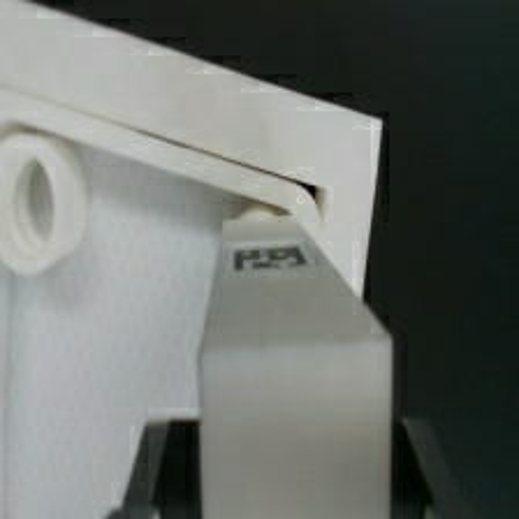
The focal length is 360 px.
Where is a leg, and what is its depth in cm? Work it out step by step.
Position in the image: (290, 360)
Opposite edges: (200, 364), (390, 364)
Size in pixels = 390 - 200 = 190 px
Actual size ~ 3.4 cm
Distance from the camera = focal length * actual size / size in pixels = 360 * 3.4 / 190 = 6.4 cm
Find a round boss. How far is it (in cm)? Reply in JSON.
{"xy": [28, 198], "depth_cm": 17.2}
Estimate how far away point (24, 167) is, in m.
0.163
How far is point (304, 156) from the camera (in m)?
0.160
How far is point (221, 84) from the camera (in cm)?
15.6
